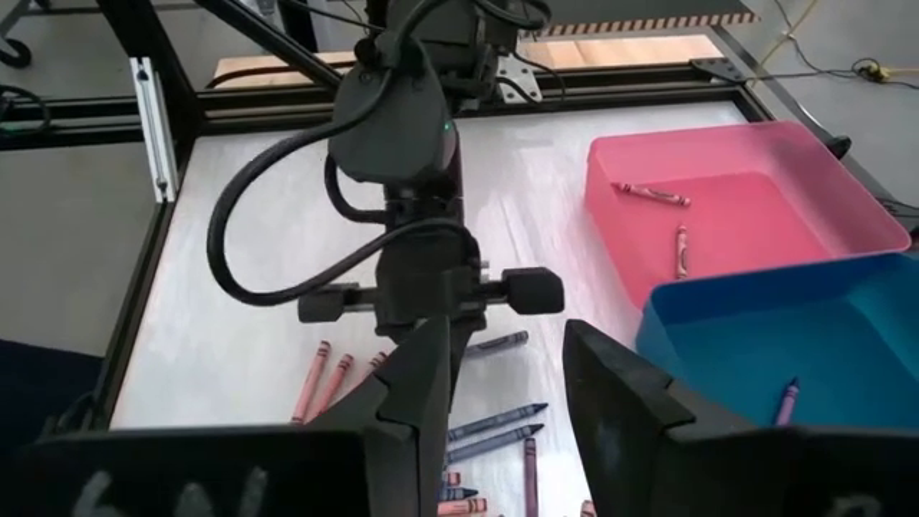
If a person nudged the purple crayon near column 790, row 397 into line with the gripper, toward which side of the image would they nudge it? left
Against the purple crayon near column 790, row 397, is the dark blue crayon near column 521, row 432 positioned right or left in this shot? left
